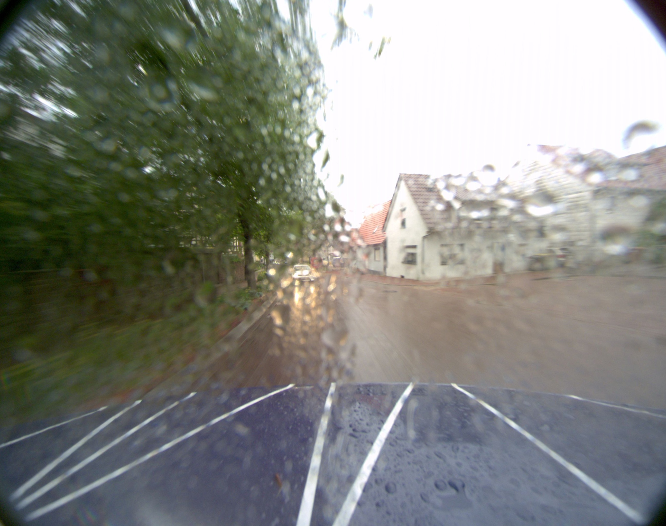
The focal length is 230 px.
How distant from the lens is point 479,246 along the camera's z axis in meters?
14.3

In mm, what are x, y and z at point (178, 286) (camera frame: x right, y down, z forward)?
(-6762, 911, 10179)

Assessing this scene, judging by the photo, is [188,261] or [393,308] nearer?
[393,308]

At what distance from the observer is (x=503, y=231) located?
1433 cm

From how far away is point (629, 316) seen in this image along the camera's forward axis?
5.89m

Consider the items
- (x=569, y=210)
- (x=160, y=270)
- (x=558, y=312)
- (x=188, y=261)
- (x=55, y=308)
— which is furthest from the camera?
(x=569, y=210)

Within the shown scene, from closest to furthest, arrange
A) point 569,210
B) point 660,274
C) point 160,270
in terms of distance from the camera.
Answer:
point 160,270
point 660,274
point 569,210

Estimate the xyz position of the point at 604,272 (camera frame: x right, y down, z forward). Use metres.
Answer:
(16.22, 0.42, 14.04)

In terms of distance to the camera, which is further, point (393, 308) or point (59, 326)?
point (393, 308)

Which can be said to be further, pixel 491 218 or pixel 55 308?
pixel 491 218

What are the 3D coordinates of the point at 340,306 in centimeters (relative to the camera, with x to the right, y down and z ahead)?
(23, 151, 856)

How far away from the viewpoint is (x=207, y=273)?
732 inches

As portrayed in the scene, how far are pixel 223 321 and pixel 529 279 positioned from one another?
15228mm

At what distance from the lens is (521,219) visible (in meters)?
14.8

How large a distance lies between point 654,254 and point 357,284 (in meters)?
19.0

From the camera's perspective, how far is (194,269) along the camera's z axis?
11.7 meters

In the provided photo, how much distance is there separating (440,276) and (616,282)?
7682mm

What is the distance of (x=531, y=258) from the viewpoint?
14.9 m

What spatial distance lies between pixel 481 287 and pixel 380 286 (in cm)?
525

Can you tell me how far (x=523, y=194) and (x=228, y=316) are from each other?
2546cm

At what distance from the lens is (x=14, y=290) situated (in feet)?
15.1

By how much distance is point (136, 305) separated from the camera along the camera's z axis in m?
7.46

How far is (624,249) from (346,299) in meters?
20.5
